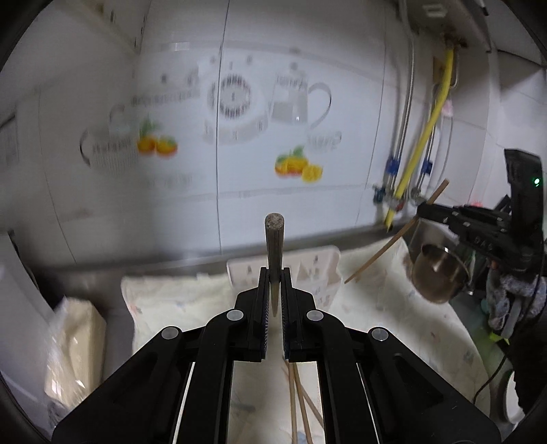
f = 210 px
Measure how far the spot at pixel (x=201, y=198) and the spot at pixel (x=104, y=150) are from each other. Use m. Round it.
It's about 0.19 meters.

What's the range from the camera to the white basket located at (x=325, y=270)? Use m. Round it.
Roughly 0.39 meters from the viewpoint.

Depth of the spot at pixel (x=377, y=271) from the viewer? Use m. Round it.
Looks like 0.53 meters.

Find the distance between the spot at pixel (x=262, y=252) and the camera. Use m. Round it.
I'd estimate 0.40 meters.

